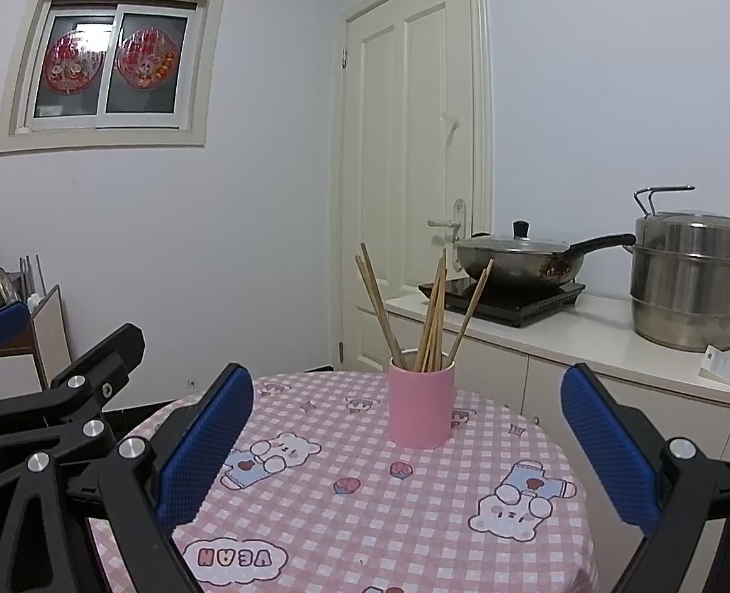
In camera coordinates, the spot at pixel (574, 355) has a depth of 56 cm.
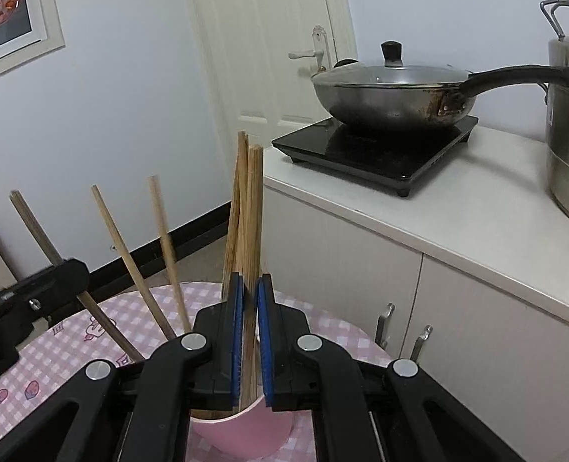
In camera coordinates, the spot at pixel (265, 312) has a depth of 10 cm.
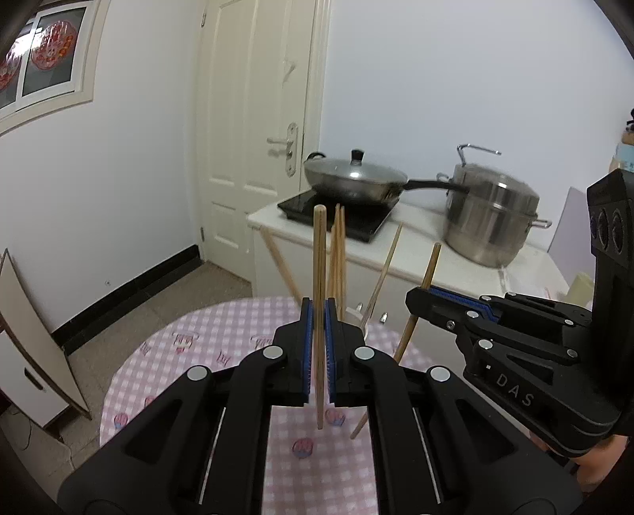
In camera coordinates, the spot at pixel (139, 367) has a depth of 29 cm.
